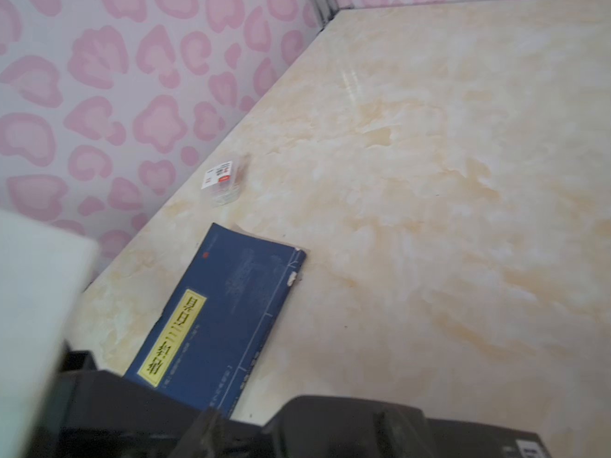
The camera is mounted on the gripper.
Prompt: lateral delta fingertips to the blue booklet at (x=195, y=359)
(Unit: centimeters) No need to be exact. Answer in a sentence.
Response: The lateral offset of the blue booklet at (x=195, y=359) from the gripper fingertips is 9 centimeters to the left.

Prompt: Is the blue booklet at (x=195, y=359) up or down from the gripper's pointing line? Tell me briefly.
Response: Shift down.

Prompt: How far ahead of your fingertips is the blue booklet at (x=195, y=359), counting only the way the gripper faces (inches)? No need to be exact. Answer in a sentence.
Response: The approach depth from the fingertips to the blue booklet at (x=195, y=359) is about 6 inches.

